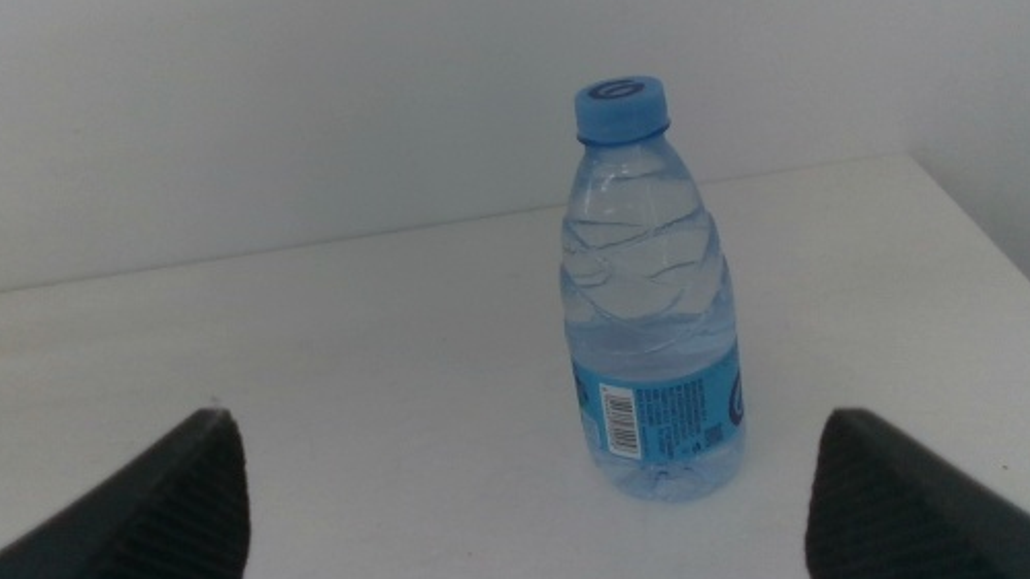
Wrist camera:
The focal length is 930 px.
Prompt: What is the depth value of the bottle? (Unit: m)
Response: 0.329

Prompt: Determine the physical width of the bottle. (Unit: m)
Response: 0.061

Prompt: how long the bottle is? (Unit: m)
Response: 0.163

